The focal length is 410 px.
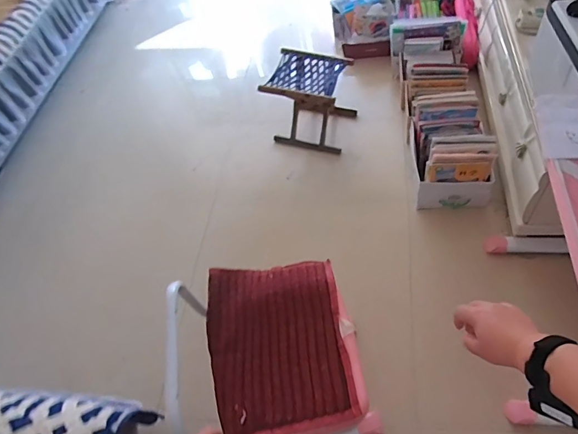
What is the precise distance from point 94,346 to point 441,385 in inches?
45.81

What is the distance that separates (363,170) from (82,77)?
1539 mm

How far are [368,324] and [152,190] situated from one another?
3.690ft

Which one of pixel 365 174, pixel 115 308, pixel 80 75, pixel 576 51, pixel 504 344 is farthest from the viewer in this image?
pixel 80 75

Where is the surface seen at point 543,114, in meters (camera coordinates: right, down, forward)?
(0.626, -0.252, 0.921)

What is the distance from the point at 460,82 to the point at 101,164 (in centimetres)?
176.8

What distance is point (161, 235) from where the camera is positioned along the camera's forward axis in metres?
1.774

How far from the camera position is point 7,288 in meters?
1.761

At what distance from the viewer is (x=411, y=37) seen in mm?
1765

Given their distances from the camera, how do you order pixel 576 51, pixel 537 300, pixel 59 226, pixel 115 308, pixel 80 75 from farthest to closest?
pixel 80 75
pixel 59 226
pixel 115 308
pixel 537 300
pixel 576 51

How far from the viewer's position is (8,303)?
1.706 m

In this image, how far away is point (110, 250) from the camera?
1640 millimetres

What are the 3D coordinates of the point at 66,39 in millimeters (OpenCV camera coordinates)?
(-1096, -894, 2244)

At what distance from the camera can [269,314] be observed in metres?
1.084

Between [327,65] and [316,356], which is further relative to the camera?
[327,65]

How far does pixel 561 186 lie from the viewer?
2.596ft

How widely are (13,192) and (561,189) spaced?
2.084 meters

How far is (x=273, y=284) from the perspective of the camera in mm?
1134

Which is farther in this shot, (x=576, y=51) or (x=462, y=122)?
(x=462, y=122)

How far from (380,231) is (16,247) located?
1507 millimetres

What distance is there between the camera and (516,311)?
505mm

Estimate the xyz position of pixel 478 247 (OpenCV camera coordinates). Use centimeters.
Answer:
(73.8, 11.9, 148.9)

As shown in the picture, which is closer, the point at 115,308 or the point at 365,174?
the point at 115,308
